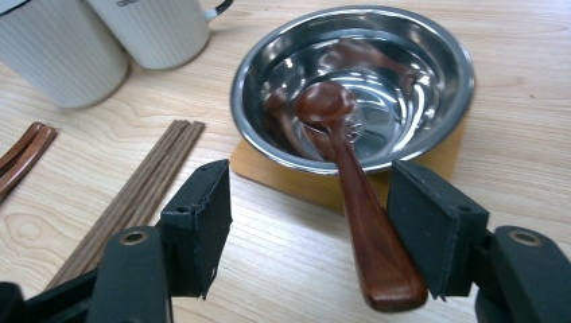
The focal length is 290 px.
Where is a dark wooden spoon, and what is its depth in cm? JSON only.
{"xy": [318, 101], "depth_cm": 19.7}
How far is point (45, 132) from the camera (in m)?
0.268
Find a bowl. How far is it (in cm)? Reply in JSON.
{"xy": [377, 49], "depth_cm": 20.4}
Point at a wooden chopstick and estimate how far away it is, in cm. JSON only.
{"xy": [131, 209], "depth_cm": 20.6}
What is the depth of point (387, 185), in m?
0.177
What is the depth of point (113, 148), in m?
0.248
